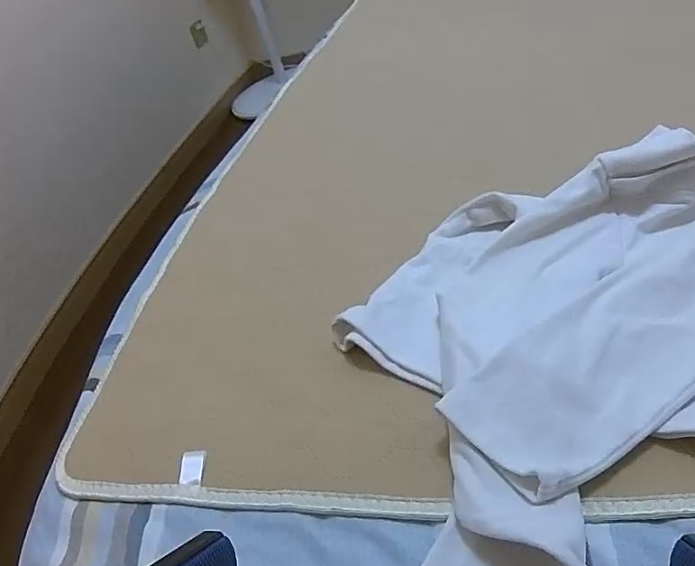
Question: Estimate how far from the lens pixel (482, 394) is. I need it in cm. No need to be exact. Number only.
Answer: 44

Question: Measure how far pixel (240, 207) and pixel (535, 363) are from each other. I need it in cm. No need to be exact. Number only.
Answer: 48

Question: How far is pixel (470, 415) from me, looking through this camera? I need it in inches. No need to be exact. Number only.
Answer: 17

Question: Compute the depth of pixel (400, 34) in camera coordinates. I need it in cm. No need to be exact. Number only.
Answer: 117

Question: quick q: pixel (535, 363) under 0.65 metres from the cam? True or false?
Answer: true

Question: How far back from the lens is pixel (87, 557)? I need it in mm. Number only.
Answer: 464

